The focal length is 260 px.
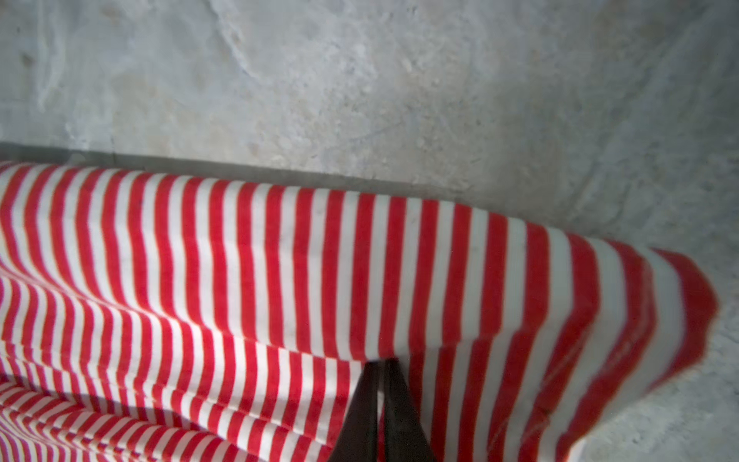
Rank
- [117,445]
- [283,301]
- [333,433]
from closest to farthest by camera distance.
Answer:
[333,433] < [283,301] < [117,445]

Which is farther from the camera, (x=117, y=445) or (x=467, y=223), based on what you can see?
(x=117, y=445)

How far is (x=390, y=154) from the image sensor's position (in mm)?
78

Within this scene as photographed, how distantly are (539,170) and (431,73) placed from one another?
0.039 meters

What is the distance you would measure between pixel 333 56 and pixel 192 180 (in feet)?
0.193

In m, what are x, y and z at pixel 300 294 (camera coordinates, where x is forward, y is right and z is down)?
(0.085, -0.026, 0.020)

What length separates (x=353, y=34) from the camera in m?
0.072

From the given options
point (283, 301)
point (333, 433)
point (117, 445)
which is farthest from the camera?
point (117, 445)

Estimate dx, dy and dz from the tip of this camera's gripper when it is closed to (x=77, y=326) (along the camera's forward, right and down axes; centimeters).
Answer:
(1.7, -12.9, -1.1)

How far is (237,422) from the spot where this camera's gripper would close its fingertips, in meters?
0.065

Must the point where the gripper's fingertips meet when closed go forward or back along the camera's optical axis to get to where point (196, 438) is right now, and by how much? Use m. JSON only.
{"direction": "forward", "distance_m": 0.021}

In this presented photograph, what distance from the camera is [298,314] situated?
8.7 centimetres

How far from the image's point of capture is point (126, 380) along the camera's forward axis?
112mm

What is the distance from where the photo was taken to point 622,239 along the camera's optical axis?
2.91 inches

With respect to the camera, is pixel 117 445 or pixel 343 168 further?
pixel 117 445

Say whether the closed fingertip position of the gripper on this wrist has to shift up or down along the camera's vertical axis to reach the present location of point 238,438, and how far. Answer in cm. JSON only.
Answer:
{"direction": "down", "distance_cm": 3.3}

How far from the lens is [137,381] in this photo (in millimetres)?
111

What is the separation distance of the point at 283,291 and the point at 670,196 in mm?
114

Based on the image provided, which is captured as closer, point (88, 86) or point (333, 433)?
point (333, 433)

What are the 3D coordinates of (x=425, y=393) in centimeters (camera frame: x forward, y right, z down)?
(8.8, 1.5, 5.2)

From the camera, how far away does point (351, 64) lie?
74mm

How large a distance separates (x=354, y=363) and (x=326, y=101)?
0.263ft

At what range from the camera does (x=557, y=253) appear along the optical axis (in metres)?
0.072

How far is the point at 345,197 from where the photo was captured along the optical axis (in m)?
0.080

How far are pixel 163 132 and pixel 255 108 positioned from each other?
0.118ft

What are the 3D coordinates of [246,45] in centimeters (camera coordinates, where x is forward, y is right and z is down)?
(7.7, -3.9, -5.0)
